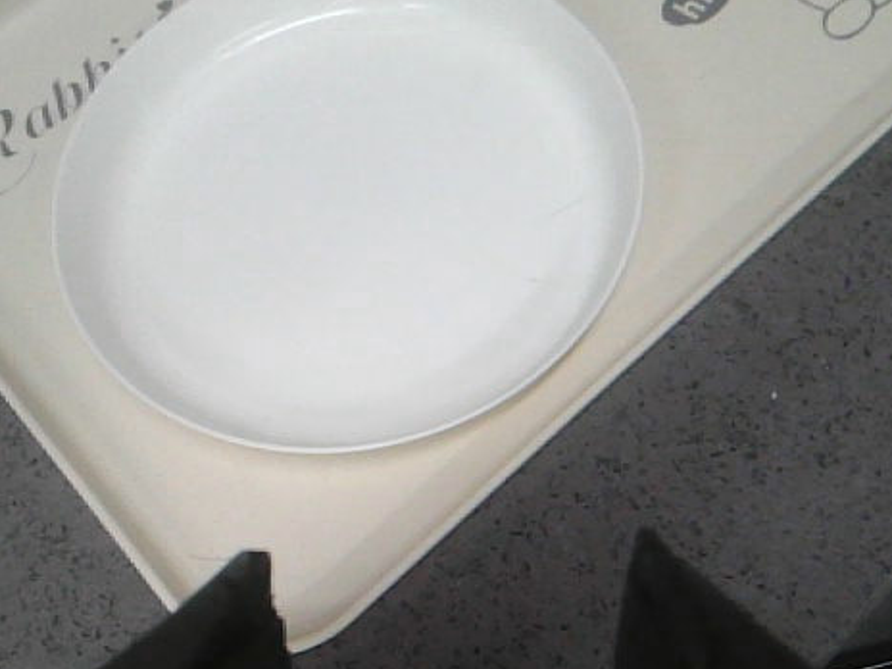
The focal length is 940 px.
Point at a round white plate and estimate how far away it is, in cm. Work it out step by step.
Location: (346, 204)
Opposite edges: (54, 218), (637, 218)
Apparent span = 637 - 54 = 583 px
True span ≈ 18.3 cm
Depth = focal length × true span / apparent span = 940 × 18.3 / 583 = 29.5 cm
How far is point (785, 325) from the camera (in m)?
0.287
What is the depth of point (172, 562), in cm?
27.3
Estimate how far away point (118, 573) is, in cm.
27.6
